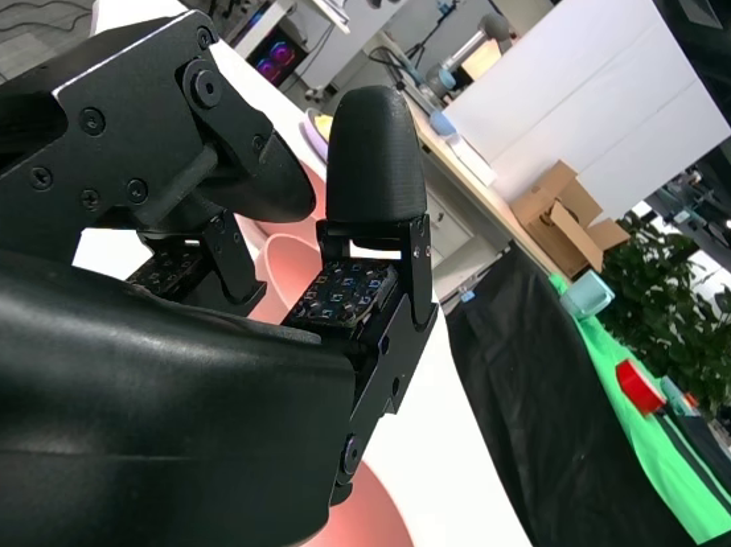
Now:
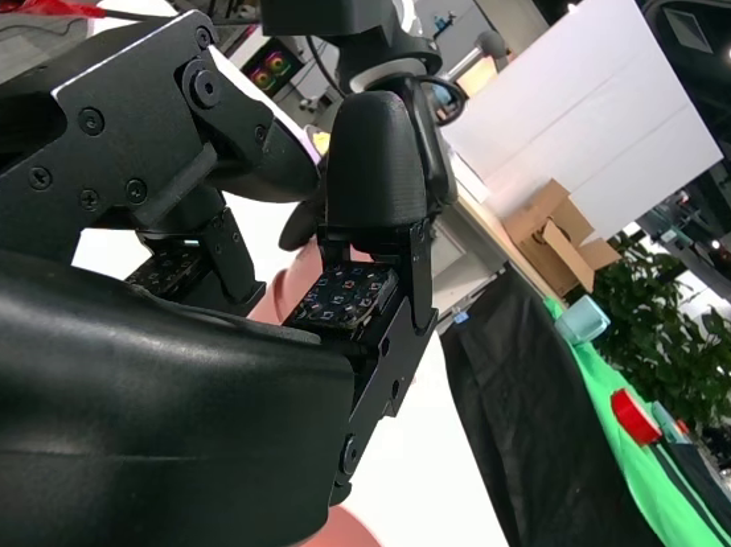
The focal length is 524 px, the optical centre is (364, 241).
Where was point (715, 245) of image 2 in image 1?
[730, 224]
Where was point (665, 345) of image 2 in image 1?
[678, 325]
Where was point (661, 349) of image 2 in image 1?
[674, 329]
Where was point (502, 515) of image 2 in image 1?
[510, 485]
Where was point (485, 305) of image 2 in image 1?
[491, 284]
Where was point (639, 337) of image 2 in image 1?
[651, 318]
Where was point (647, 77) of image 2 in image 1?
[652, 54]
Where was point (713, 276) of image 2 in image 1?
[727, 256]
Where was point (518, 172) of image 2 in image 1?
[525, 154]
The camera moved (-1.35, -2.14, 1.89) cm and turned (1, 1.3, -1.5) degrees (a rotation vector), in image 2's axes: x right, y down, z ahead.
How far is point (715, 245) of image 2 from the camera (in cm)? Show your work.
In image 1: (730, 224)
Lens distortion: small
Without the rotation = (730, 224) rotated by (-1, -1.3, 1.5) degrees = (713, 243)
Shift in x = 713 - 715 = -2 px, too small to triangulate
Estimated depth ~ 438.0 cm
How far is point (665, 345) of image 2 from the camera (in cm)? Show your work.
In image 1: (678, 325)
Lens distortion: small
Without the rotation = (678, 325) rotated by (-1, -1.3, 1.5) degrees = (661, 341)
Shift in x = 661 - 665 = -4 px, too small to triangulate
Estimated depth ~ 354.7 cm
